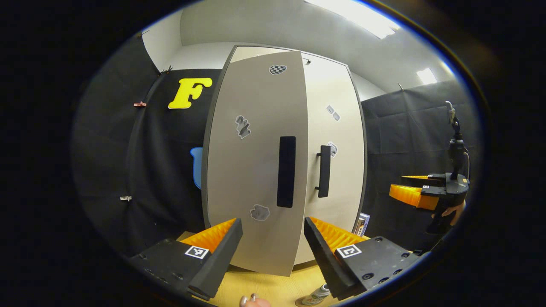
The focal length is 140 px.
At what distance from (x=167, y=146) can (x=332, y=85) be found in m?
1.062

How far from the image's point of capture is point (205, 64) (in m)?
0.901

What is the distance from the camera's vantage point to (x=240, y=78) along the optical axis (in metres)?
0.357

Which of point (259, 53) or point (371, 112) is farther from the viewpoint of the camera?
point (371, 112)

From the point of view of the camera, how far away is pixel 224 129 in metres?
0.353

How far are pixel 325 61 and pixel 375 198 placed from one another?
4.122 feet

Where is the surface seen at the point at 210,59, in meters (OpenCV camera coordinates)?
(-0.611, -1.073, 0.925)

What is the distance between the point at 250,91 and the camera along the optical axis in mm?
334

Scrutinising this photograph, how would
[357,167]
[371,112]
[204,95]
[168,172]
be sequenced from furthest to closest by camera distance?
[371,112]
[204,95]
[168,172]
[357,167]

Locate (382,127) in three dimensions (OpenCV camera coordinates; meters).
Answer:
(1.005, -0.283, 0.925)

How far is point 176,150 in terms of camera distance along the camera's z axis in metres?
0.788

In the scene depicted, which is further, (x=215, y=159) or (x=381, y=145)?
(x=381, y=145)

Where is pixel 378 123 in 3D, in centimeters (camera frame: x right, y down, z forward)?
(99.2, -33.2, 96.7)

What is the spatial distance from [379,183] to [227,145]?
1258mm

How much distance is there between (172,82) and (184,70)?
0.585 feet

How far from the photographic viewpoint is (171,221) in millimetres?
713

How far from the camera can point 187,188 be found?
31.67 inches

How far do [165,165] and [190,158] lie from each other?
0.211 meters

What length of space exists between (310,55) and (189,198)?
1226mm

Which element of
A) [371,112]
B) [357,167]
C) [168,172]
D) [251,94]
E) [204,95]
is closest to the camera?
[251,94]

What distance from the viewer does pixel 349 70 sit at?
495 mm

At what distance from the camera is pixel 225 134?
350 mm

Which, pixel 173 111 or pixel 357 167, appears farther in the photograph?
pixel 173 111
